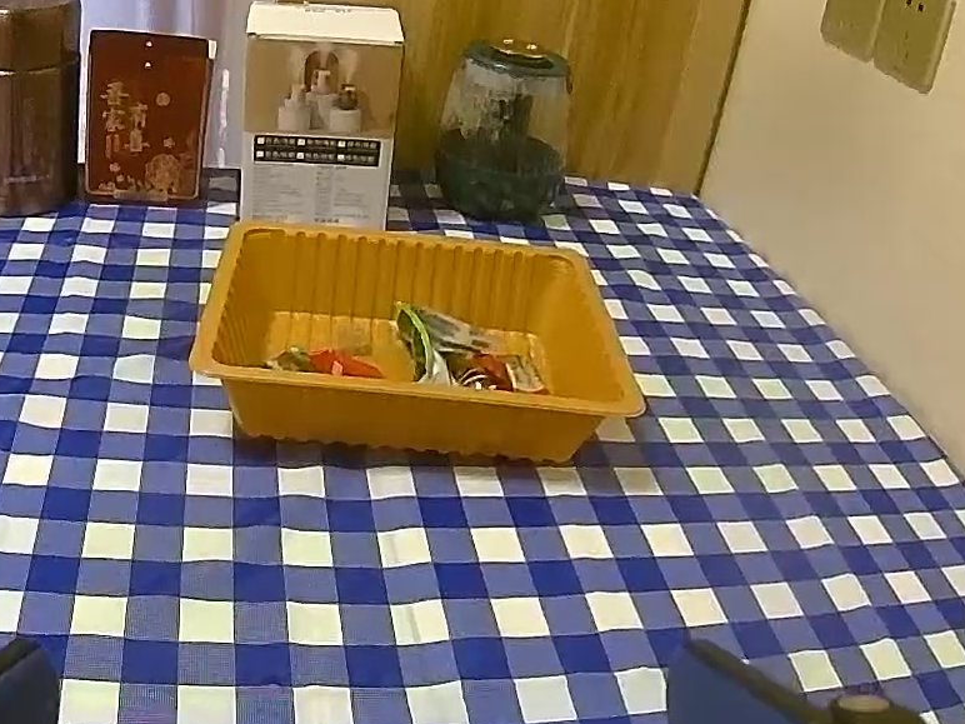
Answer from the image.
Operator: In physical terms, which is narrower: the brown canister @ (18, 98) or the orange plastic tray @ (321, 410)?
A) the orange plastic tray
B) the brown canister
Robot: B
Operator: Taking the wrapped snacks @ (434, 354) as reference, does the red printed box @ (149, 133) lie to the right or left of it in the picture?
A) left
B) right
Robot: A
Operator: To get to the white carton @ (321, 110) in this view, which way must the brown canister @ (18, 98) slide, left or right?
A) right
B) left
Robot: A
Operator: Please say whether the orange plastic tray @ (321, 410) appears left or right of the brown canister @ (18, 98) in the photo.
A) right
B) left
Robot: A
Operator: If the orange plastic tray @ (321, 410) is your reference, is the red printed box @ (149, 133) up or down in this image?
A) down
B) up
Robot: B
